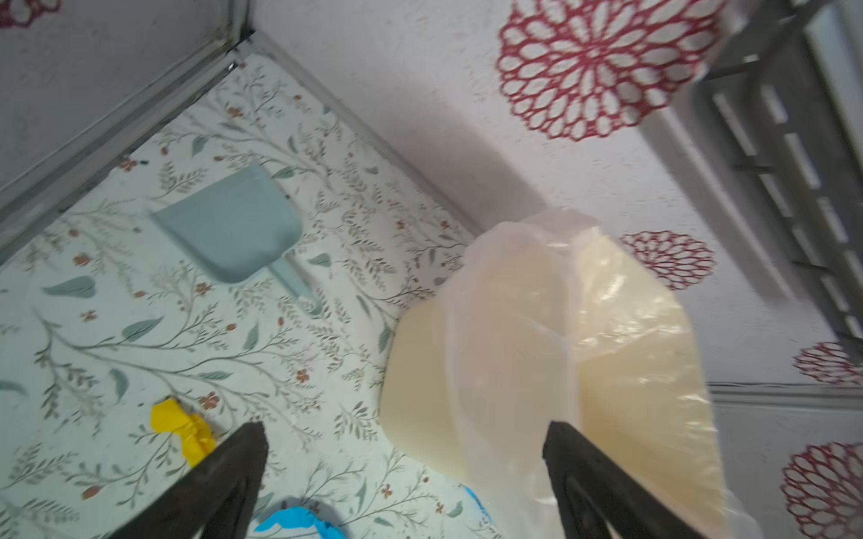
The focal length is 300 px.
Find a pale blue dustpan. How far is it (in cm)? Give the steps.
Location: (233, 224)
Edges: (215, 279), (297, 216)
Size in pixels = √((297 - 215)² + (279 - 216)²) = 103 px
True size ≈ 11.7 cm
Distance from the camera = focal length × true size / size in pixels = 300 × 11.7 / 103 = 34.1 cm
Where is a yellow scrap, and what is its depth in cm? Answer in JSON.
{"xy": [179, 423], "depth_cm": 28.0}
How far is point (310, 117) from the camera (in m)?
0.446
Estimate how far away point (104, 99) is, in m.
0.340
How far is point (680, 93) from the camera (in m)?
0.340
